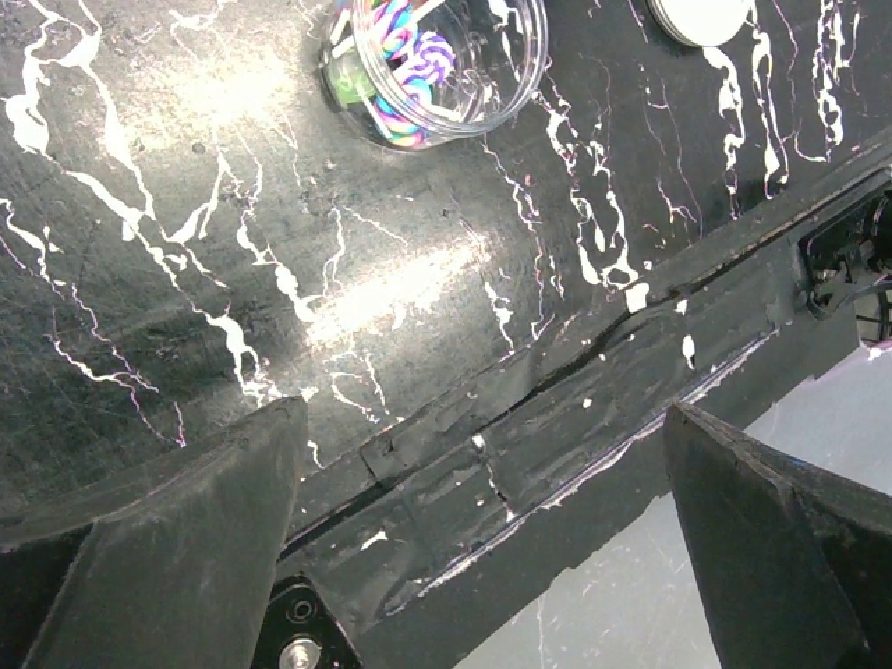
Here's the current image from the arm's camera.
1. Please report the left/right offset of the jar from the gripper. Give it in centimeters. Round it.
3 cm left.
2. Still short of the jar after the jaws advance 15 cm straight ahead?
Yep.
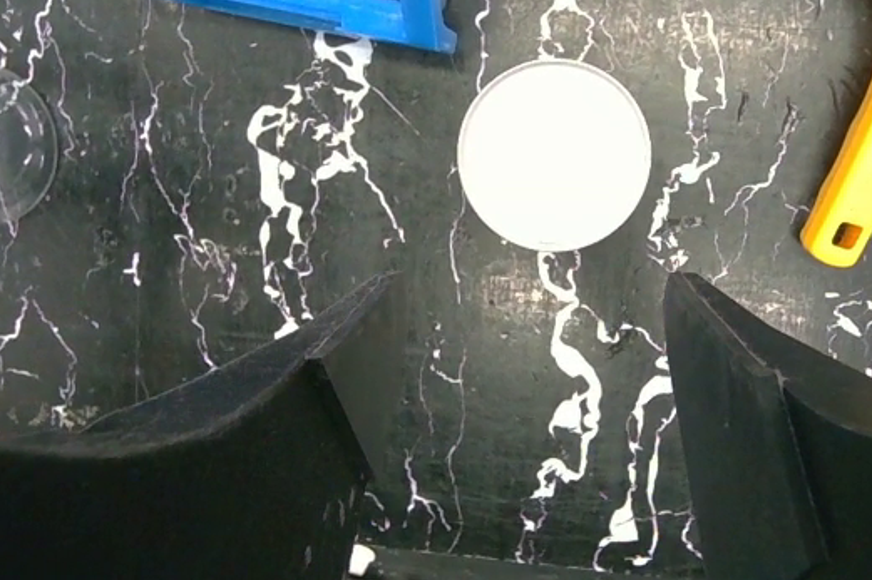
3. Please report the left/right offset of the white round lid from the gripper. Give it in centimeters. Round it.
1 cm right.
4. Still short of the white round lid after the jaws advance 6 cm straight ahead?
Yep.
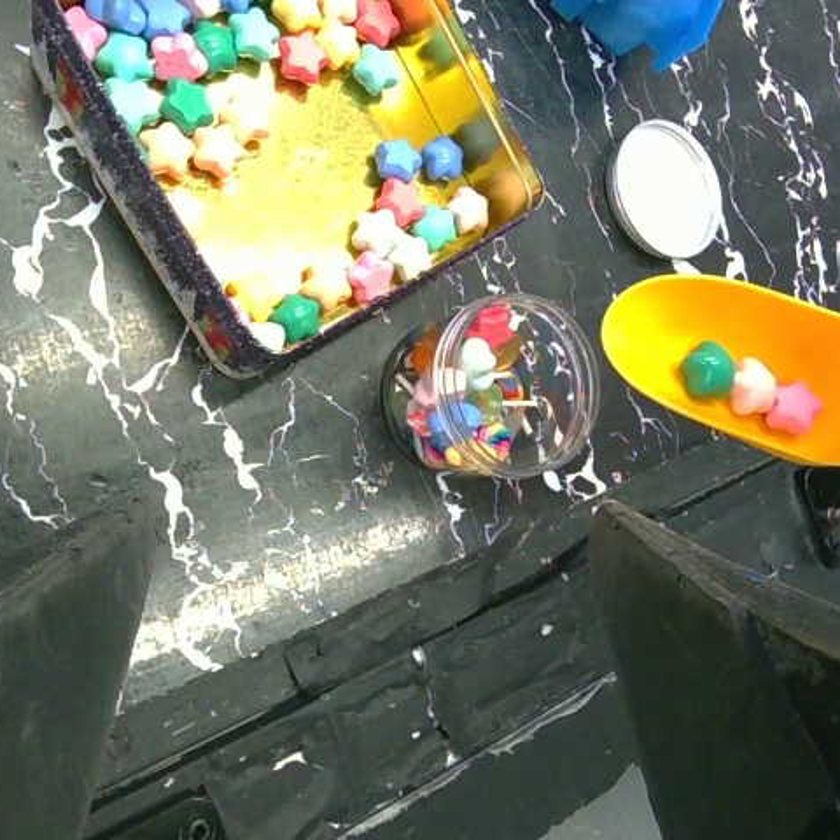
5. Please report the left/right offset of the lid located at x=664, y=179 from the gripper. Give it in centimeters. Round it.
18 cm right.
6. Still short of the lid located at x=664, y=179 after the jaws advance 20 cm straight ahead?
Yep.
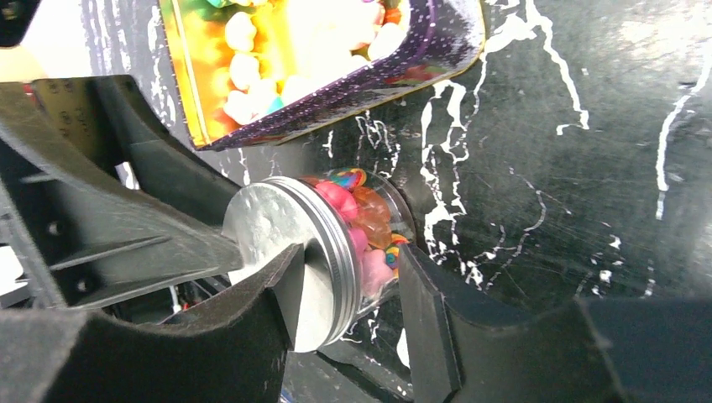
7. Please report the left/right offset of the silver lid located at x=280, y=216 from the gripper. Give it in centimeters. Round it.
3 cm left.
